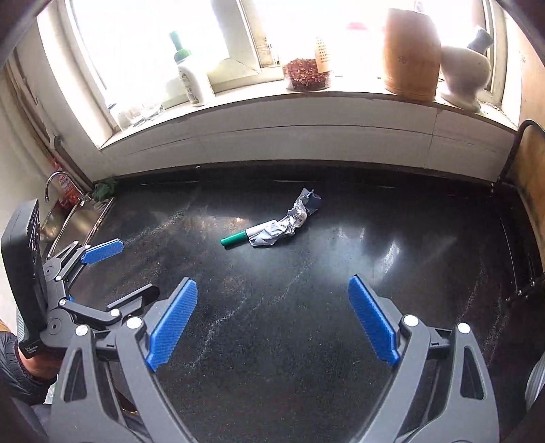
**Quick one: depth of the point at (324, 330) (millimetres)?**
241 millimetres

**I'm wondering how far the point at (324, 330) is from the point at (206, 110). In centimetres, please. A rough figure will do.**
41 centimetres

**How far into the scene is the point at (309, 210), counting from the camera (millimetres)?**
341 millimetres

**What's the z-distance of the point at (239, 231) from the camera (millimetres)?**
351 millimetres

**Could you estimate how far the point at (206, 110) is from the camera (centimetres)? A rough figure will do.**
33 centimetres

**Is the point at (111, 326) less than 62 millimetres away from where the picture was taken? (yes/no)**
no

